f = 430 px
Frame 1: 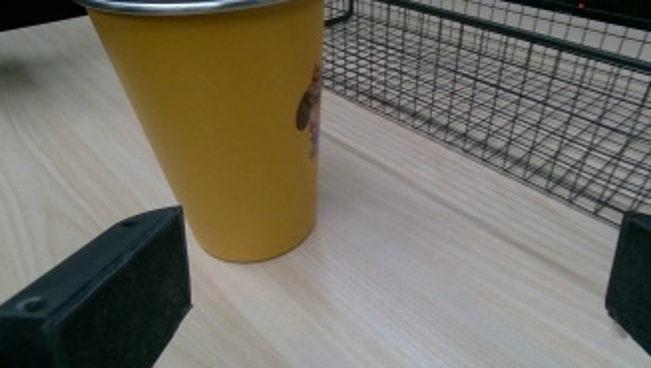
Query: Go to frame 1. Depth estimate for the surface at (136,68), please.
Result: 13.5 cm.
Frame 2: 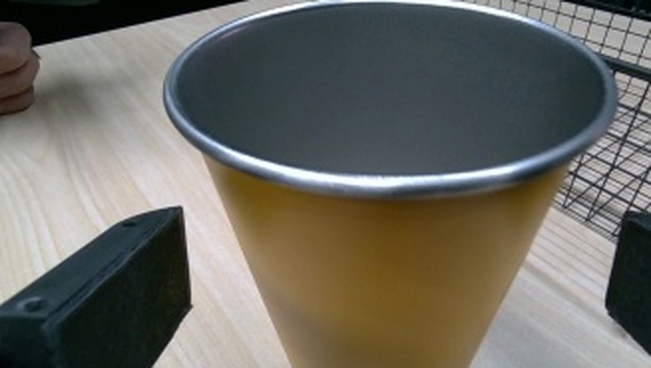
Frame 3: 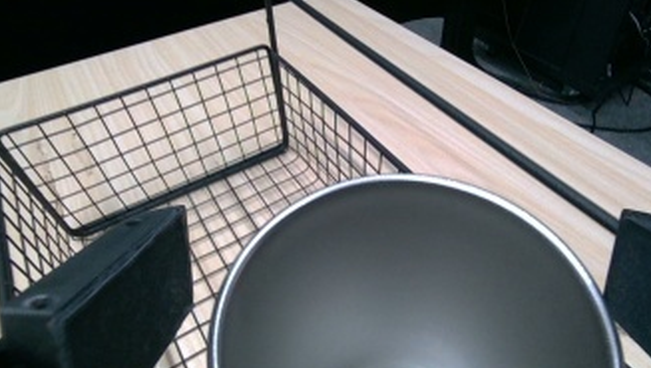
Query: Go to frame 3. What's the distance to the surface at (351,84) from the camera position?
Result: 36.2 cm.
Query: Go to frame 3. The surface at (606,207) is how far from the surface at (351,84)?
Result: 21.0 cm.
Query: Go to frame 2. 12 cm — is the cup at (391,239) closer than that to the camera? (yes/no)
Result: Yes.
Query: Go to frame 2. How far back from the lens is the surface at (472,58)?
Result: 11.4 cm.
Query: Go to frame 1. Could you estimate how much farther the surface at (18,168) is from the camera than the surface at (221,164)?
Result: 10.7 cm.
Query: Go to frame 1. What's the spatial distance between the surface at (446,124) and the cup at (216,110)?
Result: 18.4 cm.
